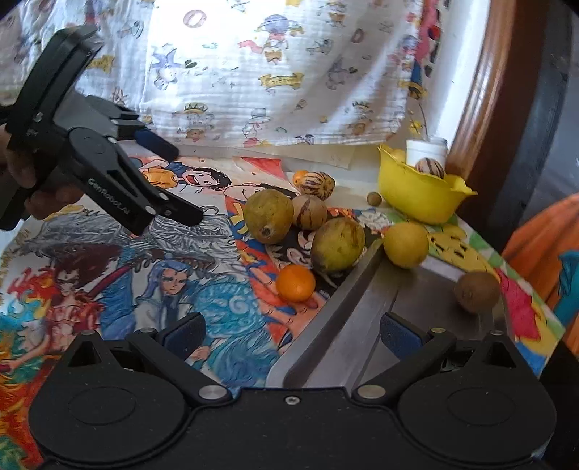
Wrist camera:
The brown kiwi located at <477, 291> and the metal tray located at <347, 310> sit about 6.0 in from each other.
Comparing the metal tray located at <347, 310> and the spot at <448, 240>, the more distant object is the spot at <448, 240>.
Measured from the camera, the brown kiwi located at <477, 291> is 9.5 in away.
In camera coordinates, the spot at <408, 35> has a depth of 15.1 in.
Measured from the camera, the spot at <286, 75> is 14.3 in away.
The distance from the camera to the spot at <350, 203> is 18.3 in.
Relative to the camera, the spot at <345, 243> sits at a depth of 10.2 in.
